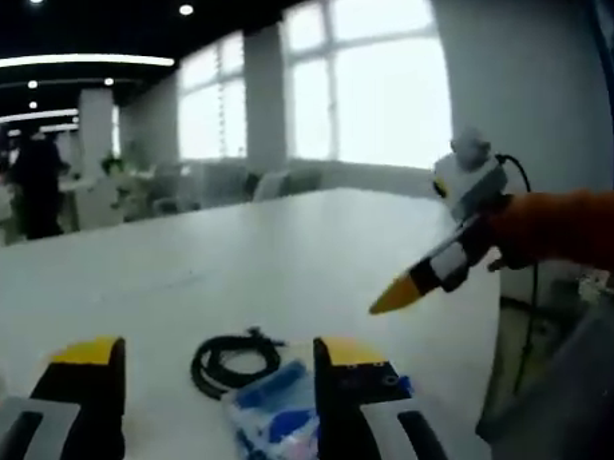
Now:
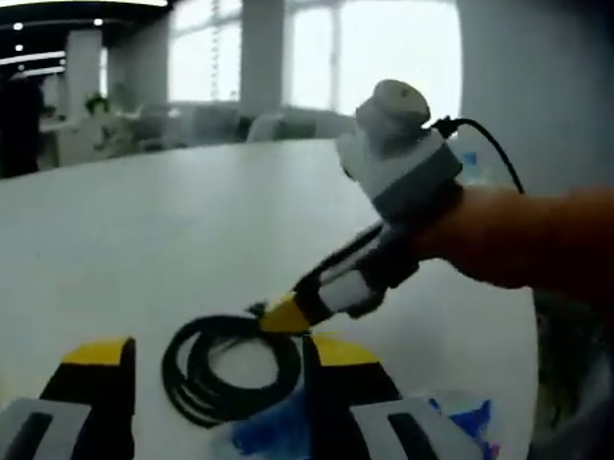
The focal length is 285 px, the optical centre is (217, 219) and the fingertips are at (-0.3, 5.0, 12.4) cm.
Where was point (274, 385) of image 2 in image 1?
[265, 370]
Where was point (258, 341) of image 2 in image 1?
[256, 350]
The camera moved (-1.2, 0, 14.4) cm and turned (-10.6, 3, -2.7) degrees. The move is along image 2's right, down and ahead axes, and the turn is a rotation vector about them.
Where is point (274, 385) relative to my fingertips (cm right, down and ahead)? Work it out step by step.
Match in image 1: (265, 370)
Lens distortion: large, but it has little effect on this depth
Corrected for the turn = (265, 370) rotated by (10.6, -3, 2.7) degrees = (241, 309)
Disparity in y = 309 - 385 = -76 px
Pixels from centre = 309 - 219 = 90 px
Depth = (focal length * move down - pixels from centre * move ahead) / disparity = (285 * 0 - 90 * 14.4) / (-76) = (0 - 1296) / (-76) = -1296 / (-76) = 17.1 cm
Right of the camera ≈ 4.0 cm
Down from the camera ≈ 11.6 cm
From the fingertips = (right, down, depth) - fingertips = (4.0, 11.6, 17.1) - (-0.3, 5.0, 12.4) = (4.3, 6.6, 4.7) cm
If I closed now, would that point be between the fingertips? no
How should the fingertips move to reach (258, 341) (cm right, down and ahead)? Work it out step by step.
Match in image 1: (256, 350)
Lens distortion: too large to triangulate
Depth ≈ 23.8 cm
Right of the camera ≈ 3.8 cm
Down from the camera ≈ 11.0 cm
From the fingertips = (right, down, depth) - fingertips = (3.8, 11.0, 23.8) - (-0.3, 5.0, 12.4) = (4.1, 6.0, 11.4) cm
If I closed now, would that point be between the fingertips? no
